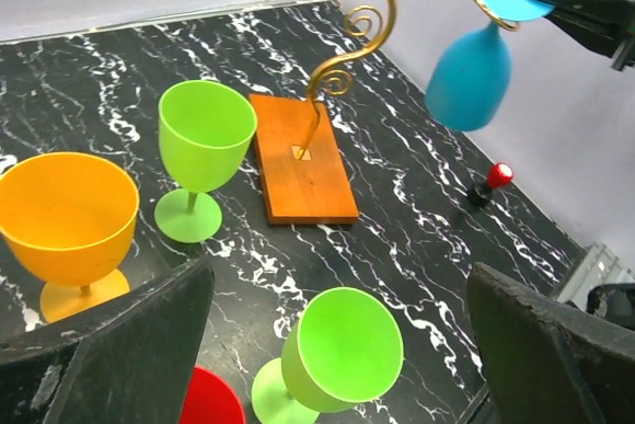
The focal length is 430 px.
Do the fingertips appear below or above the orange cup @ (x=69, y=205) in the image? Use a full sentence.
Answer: The fingertips appear below the orange cup @ (x=69, y=205) in the image.
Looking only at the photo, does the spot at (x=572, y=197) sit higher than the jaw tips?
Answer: Yes.
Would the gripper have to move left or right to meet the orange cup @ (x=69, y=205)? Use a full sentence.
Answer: For alignment with the orange cup @ (x=69, y=205), the direction of travel is left.
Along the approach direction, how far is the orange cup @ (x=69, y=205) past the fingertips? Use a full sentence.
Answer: The axial distance from the jaws to the orange cup @ (x=69, y=205) is 5.4 in.
